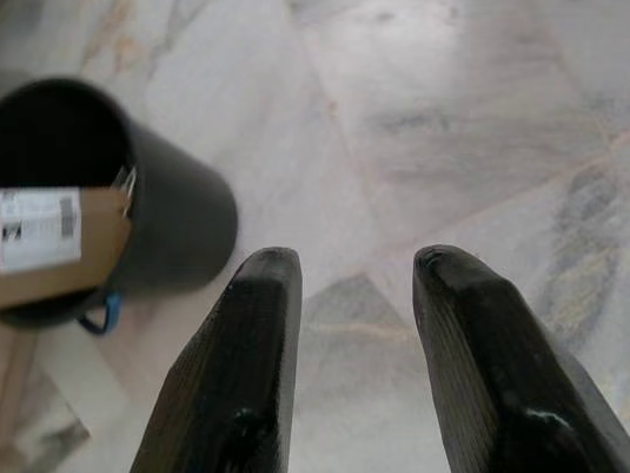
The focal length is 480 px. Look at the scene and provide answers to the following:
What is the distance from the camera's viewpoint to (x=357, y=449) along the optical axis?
2.234 feet

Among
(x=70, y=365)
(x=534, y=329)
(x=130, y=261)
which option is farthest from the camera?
(x=70, y=365)

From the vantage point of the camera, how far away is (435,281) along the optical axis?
0.080 m

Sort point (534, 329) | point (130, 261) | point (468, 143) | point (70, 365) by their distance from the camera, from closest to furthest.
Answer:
point (534, 329)
point (130, 261)
point (468, 143)
point (70, 365)

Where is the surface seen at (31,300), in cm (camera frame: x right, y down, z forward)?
(-34.7, 7.8, 59.3)

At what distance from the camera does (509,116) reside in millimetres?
647

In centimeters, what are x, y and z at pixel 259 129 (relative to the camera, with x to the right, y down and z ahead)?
(-8.8, -17.3, 77.1)

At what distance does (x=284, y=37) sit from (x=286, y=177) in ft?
0.758

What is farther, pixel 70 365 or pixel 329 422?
pixel 70 365

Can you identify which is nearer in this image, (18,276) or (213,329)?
(213,329)

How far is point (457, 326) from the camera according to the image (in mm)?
69

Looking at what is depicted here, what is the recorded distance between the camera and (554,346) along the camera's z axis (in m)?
0.062

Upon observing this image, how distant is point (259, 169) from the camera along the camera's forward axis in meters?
0.765

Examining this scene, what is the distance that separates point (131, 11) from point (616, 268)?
2.935 ft

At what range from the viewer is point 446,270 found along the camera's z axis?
0.263ft

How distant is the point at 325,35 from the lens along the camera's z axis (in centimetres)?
74.5

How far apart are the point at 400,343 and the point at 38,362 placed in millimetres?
682

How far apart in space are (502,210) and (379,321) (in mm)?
227

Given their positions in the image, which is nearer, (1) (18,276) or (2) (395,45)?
(1) (18,276)

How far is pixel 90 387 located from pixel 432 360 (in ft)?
3.006

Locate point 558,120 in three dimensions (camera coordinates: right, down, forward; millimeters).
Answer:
(324, -154, 626)

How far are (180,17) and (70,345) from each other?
0.622 m

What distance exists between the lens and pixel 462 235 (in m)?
0.654
